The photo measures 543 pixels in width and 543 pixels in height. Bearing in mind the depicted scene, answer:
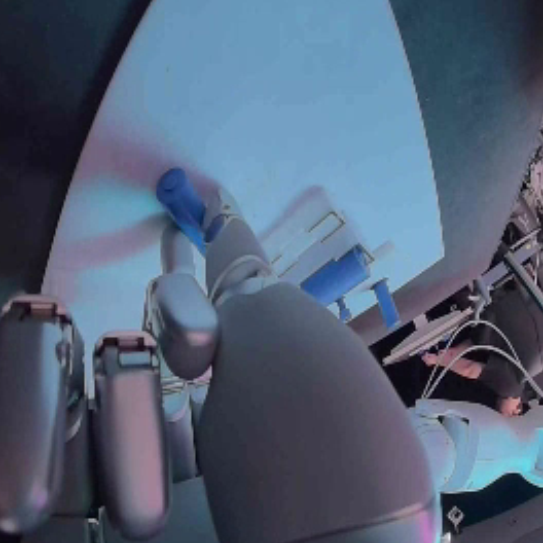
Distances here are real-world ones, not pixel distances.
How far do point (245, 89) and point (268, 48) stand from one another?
0.015 meters

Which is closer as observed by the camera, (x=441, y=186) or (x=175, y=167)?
(x=175, y=167)

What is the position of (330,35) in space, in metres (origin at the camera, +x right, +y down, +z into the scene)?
(0.023, -0.070, 0.089)

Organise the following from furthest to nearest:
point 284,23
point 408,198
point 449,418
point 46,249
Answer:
point 449,418
point 408,198
point 46,249
point 284,23

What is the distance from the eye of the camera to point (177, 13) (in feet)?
0.218

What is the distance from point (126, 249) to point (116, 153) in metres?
0.050

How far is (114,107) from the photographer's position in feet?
0.257

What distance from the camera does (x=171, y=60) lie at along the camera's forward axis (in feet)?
0.251

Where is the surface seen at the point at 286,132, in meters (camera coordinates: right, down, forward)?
(0.007, -0.049, 0.117)

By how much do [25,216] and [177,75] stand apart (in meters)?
0.082

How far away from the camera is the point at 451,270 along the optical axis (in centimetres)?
43.7

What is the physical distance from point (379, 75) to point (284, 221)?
0.082 meters

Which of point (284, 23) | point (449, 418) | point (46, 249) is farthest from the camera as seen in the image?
point (449, 418)

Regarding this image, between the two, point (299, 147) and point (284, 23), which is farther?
point (299, 147)

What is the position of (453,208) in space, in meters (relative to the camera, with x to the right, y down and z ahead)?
(0.182, -0.053, 0.245)

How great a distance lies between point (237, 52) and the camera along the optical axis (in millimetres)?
83

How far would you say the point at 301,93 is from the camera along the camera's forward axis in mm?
104

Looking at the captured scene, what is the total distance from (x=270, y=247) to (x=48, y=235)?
12.3 cm

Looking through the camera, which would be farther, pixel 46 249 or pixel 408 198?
pixel 408 198

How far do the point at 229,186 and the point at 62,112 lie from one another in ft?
0.247

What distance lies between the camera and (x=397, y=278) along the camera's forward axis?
0.330 meters

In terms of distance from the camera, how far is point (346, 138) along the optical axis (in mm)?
131

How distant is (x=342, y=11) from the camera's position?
83 millimetres
